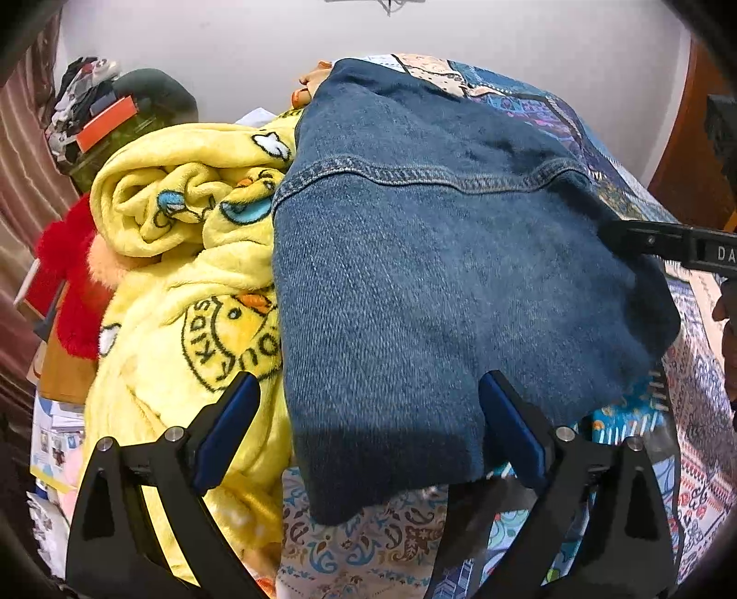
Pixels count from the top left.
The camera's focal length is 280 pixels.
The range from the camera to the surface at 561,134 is 33.5 centimeters.
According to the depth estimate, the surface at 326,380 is 8.8 centimeters from the camera.
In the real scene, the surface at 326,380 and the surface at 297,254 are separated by 5.2 centimeters, point to point.
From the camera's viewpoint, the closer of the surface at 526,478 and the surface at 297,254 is the surface at 526,478.
